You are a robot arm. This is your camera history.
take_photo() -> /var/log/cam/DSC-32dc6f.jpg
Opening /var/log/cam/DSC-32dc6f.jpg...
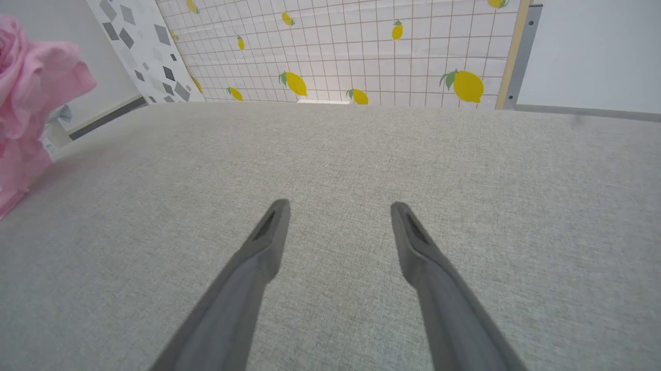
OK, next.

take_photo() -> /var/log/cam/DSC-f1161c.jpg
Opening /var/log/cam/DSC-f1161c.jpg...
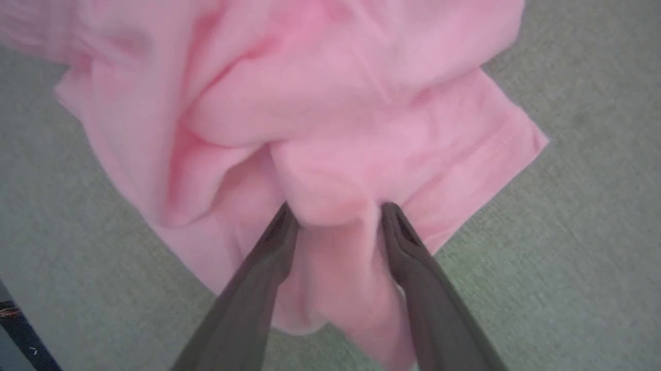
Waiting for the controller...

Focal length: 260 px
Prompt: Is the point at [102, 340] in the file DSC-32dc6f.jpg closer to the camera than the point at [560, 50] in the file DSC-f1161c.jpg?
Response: No

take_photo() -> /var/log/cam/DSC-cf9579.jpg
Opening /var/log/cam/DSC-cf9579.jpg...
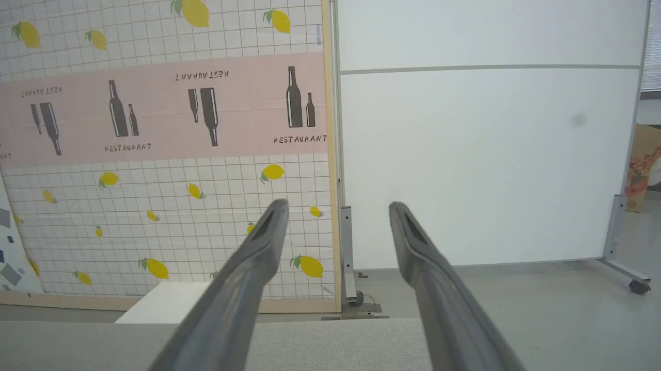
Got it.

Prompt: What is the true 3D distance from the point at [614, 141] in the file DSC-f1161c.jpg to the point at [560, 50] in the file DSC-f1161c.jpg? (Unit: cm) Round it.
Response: 5 cm

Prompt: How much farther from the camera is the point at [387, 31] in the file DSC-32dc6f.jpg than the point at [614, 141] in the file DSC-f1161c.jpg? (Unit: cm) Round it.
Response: 54 cm

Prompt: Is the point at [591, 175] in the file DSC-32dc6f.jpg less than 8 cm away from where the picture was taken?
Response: No

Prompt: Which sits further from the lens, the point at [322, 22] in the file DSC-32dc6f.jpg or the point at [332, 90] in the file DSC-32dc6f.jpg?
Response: The point at [332, 90] in the file DSC-32dc6f.jpg

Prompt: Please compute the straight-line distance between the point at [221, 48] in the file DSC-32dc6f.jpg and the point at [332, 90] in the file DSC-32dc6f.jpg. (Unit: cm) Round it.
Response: 45 cm

